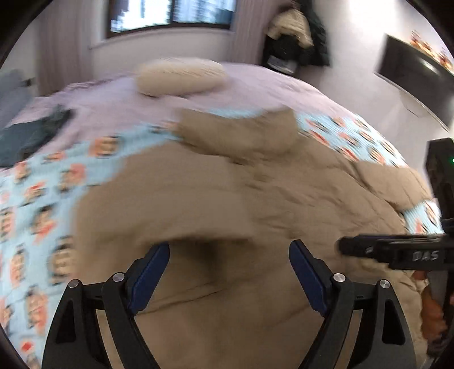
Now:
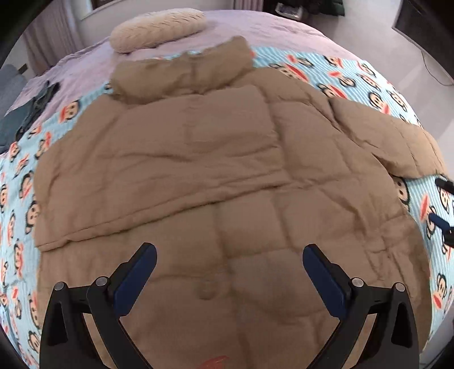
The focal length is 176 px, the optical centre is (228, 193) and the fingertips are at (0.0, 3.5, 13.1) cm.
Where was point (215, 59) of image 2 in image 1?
[280, 129]
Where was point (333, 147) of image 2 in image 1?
[363, 199]
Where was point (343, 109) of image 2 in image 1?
[363, 170]
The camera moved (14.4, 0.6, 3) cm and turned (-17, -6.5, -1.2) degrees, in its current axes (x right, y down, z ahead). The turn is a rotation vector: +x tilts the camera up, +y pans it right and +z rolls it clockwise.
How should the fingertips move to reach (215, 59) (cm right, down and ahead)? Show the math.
Match in image 1: (280, 129)
Lens distortion: too large to triangulate
Estimated depth ≈ 20.2 cm
Right of the camera ≈ -2.0 cm
Down from the camera ≈ -19.7 cm
Offset = (right, down, depth) − fingertips = (-2.0, -19.7, 20.2) − (0.0, 3.5, 13.1) = (-2.0, -23.2, 7.1) cm
Between the fingers? no
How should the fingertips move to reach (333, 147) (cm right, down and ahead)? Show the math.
Match in image 1: (363, 199)
Lens distortion: too large to triangulate
Estimated depth ≈ 18.5 cm
Right of the camera ≈ 13.1 cm
Down from the camera ≈ -5.8 cm
Offset = (right, down, depth) − fingertips = (13.1, -5.8, 18.5) − (0.0, 3.5, 13.1) = (13.1, -9.3, 5.4) cm
Between the fingers? no
